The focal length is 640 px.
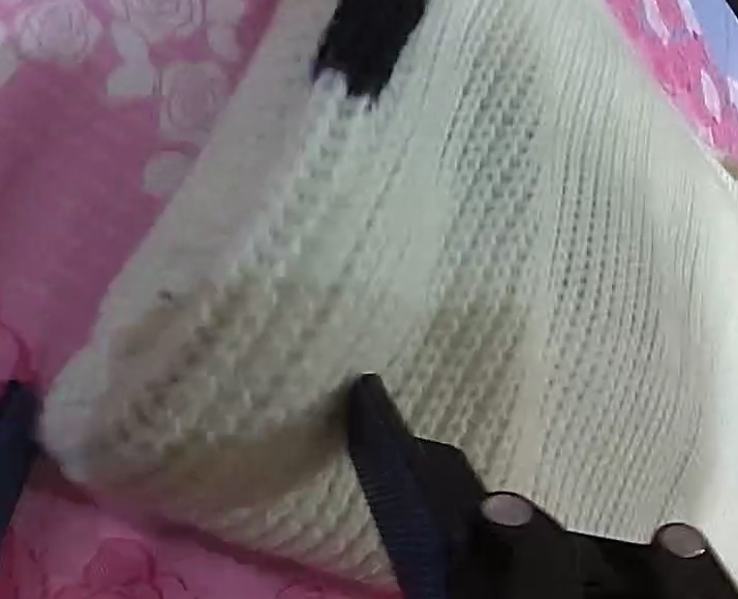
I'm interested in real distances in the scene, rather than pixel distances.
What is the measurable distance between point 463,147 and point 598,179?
3.76 inches

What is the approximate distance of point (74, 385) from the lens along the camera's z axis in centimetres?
10.1

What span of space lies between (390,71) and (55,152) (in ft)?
0.257

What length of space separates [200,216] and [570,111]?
0.165 metres

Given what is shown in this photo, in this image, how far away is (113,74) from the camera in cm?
12.7

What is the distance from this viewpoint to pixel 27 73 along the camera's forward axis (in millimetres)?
113

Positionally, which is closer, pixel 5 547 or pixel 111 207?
pixel 5 547

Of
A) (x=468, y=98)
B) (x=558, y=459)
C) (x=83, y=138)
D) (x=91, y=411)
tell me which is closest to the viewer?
(x=91, y=411)

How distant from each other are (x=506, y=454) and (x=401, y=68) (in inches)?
4.25

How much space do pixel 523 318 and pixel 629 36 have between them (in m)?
0.217

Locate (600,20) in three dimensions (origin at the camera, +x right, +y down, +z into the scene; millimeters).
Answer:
(119, -126, 270)

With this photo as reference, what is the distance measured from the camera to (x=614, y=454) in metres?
0.230

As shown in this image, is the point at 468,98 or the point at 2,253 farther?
the point at 468,98

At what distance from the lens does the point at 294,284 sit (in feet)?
0.389

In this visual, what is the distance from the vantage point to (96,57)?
125 millimetres

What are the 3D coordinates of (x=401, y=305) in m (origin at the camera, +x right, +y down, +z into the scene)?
(0.007, 0.001, 0.143)

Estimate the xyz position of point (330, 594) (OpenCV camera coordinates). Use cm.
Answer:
(-0.6, 7.9, 15.7)

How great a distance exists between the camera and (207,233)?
0.375 feet

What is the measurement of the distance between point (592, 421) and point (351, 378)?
0.130 meters

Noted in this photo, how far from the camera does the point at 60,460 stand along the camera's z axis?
102 millimetres

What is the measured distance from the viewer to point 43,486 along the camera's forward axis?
0.368 ft

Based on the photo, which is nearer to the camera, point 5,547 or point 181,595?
point 5,547

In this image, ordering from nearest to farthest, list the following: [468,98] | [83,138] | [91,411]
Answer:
[91,411] → [83,138] → [468,98]
